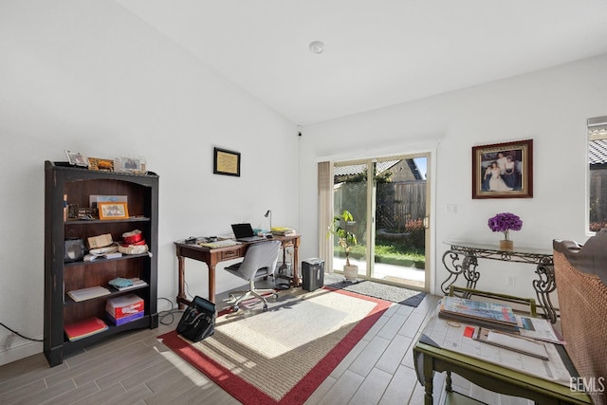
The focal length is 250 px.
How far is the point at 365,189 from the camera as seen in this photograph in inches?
166

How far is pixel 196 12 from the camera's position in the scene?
2.57 m

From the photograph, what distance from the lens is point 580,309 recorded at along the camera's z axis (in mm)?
936

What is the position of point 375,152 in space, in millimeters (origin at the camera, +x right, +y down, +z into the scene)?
(1122, -787, 3959)

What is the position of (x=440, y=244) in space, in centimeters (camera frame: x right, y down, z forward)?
(190, 58, 350)

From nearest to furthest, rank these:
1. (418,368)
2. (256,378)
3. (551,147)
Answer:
(418,368) < (256,378) < (551,147)

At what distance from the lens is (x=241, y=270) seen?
285 cm

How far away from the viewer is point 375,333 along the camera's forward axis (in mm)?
2480

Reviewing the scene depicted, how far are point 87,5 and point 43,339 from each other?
3013 millimetres

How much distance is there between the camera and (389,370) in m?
1.94

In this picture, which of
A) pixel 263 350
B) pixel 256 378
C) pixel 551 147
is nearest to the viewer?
pixel 256 378

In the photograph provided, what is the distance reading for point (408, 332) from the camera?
2.49 metres

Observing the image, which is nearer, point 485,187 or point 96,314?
point 96,314

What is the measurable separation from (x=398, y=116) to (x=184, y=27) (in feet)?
9.83

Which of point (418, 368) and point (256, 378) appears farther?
point (256, 378)

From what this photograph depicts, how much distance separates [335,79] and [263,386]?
135 inches

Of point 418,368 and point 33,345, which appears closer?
point 418,368

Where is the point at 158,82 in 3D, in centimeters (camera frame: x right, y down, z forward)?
(-165, -137, 288)

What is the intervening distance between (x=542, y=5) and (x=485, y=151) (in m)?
1.49

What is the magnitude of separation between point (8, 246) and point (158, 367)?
1.53m

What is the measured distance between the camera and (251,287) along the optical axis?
3.08m

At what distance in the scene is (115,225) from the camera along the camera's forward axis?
2.54 meters

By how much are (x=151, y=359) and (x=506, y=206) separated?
4.00 meters
